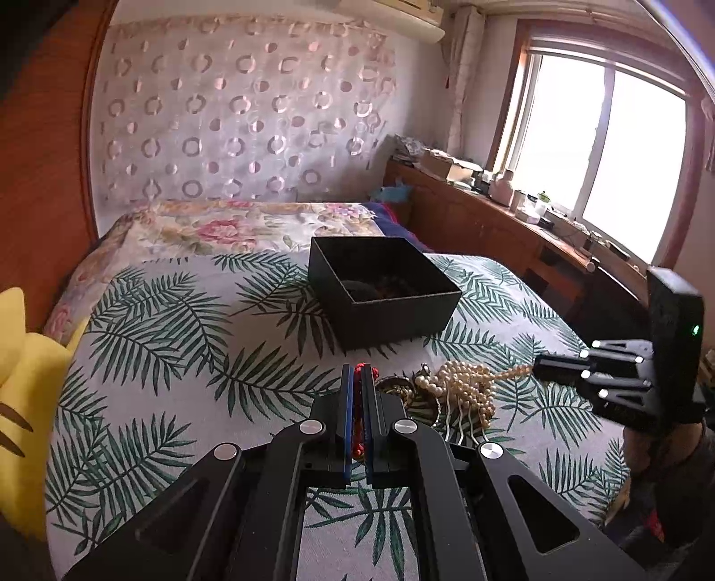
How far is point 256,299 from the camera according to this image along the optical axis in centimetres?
28.9

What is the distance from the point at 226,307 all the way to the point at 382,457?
24.8 centimetres

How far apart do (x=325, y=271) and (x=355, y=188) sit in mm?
2125

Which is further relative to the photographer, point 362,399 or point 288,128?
point 288,128

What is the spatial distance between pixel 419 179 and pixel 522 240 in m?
0.95

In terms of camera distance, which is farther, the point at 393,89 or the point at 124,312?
the point at 393,89

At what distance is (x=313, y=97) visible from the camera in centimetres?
157.8

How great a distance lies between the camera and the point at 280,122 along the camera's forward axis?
161.9 centimetres

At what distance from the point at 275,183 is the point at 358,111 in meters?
0.86

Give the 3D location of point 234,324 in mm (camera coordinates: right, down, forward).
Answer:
(-121, 20, 252)

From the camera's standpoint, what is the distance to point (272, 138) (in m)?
1.68

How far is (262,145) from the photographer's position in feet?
5.51

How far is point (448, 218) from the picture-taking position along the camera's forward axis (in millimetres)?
1685

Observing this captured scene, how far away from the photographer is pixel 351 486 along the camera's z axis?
154mm

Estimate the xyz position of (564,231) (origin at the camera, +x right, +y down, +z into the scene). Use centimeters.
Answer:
(124.6, -43.9, 126.9)

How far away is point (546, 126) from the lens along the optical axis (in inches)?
51.19

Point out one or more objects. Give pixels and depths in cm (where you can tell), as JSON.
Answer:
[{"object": "cluttered wooden sideboard", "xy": [510, 218], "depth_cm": 127.8}, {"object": "palm-leaf cover", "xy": [179, 340], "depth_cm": 21.8}, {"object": "yellow cushion", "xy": [27, 358]}, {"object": "red cord bracelet", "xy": [358, 402]}, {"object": "floral quilt", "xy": [215, 228], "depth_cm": 102.0}, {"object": "open black box", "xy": [393, 309], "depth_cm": 24.1}]

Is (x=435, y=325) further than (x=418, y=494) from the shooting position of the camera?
Yes
